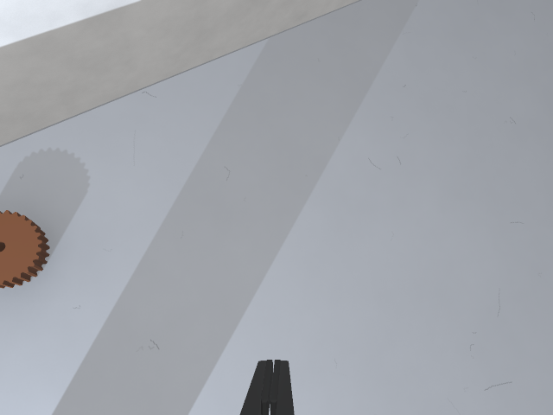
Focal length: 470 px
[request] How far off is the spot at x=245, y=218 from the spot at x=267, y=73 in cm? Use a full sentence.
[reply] The real-world distance between the spot at x=267, y=73 and the spot at x=245, y=218 is approximately 12.0 cm.
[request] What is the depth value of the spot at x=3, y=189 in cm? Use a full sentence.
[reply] The spot at x=3, y=189 appears at a camera distance of 31.2 cm.
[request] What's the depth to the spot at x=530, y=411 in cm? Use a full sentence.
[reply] The spot at x=530, y=411 lies at roughly 34.8 cm from the camera.
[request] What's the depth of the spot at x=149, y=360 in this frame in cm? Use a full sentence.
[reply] The spot at x=149, y=360 has a depth from the camera of 30.4 cm.
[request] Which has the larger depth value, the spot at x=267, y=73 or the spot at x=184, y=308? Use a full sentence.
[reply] Of the spot at x=267, y=73 and the spot at x=184, y=308, the more distant from the viewpoint is the spot at x=267, y=73.
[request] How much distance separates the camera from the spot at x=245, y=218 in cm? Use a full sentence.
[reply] The distance between the lens and the spot at x=245, y=218 is 34.1 cm.
